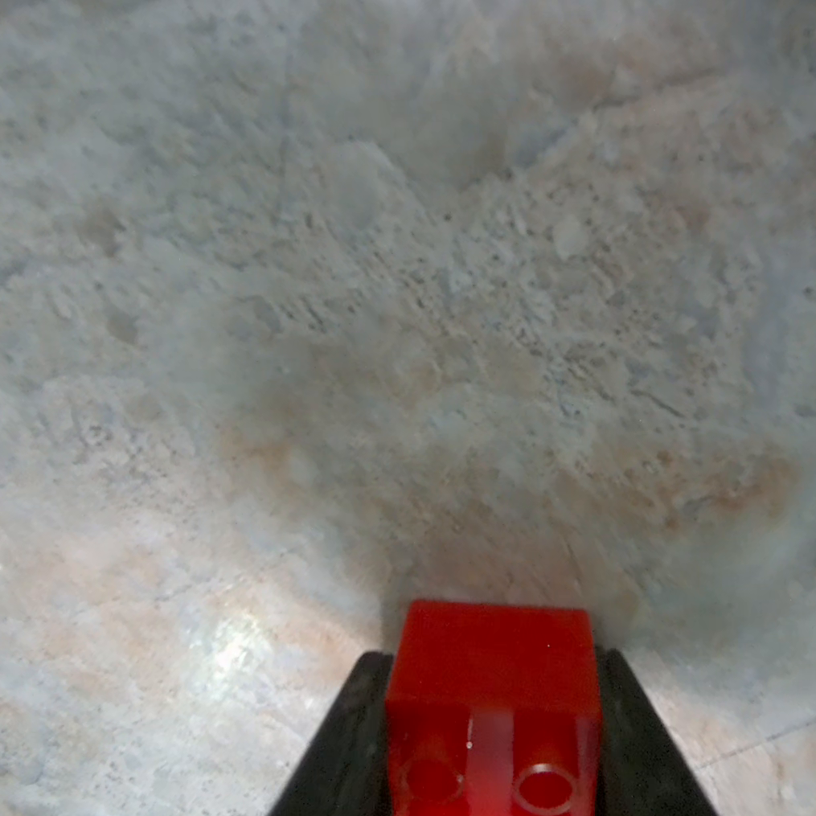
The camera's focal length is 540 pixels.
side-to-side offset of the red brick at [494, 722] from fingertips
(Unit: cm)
right 0.1
